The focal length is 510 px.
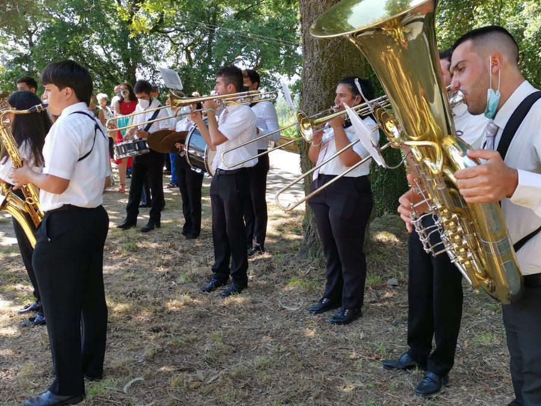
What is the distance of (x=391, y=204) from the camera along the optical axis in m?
6.52

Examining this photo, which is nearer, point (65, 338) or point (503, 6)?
point (65, 338)

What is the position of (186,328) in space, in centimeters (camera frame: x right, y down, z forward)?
(-67, 101, 414)

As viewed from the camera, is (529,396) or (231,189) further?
(231,189)

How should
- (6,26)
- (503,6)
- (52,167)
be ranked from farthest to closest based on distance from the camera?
1. (6,26)
2. (503,6)
3. (52,167)

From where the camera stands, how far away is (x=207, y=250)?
6199 millimetres

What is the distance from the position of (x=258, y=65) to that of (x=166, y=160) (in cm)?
884

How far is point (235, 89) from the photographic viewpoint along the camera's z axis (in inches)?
186

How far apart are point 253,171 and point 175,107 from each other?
131 centimetres

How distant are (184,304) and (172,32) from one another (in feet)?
57.1

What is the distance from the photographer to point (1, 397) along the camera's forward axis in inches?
128

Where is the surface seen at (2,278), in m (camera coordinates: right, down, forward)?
(-2.76, 0.78, 5.41)

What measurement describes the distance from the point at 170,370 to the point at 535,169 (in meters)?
2.69

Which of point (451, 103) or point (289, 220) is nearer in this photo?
point (451, 103)

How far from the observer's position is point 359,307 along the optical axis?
4148mm

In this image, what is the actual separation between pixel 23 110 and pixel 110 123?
5081mm

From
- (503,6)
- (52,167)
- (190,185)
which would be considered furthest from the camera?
(503,6)

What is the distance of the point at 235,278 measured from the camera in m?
4.85

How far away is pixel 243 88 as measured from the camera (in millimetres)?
5326

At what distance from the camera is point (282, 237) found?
6.62 m

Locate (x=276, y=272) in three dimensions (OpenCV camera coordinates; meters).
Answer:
(0.07, 0.72, 5.33)

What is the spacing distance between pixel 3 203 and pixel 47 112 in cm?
75

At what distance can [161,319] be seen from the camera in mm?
4352
